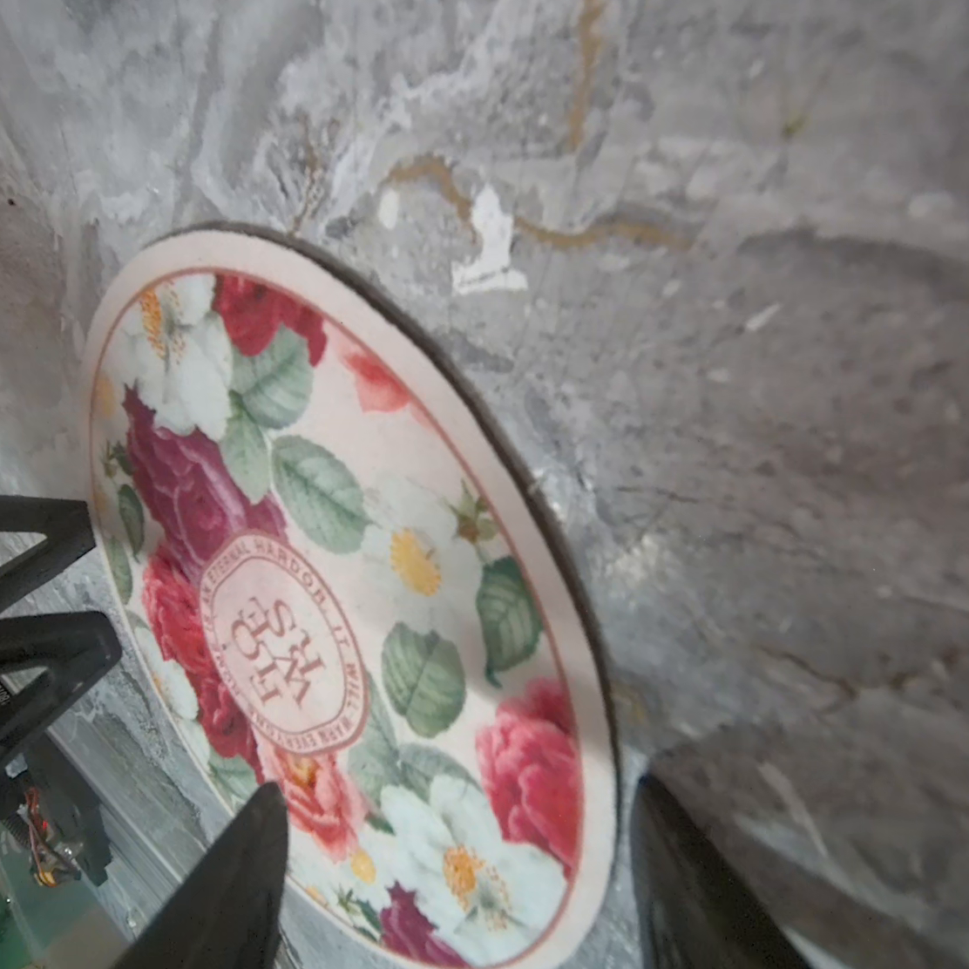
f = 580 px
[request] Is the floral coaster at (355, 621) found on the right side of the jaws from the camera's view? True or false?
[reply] False.
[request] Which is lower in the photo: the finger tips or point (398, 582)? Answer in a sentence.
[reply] In the photo, the finger tips appear lower than point (398, 582).
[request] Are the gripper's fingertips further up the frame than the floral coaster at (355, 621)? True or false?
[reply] False.
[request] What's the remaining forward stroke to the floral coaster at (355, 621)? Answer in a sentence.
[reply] Depth-wise, along the approach, the floral coaster at (355, 621) lies in front of the fingers by 1.4 inches.
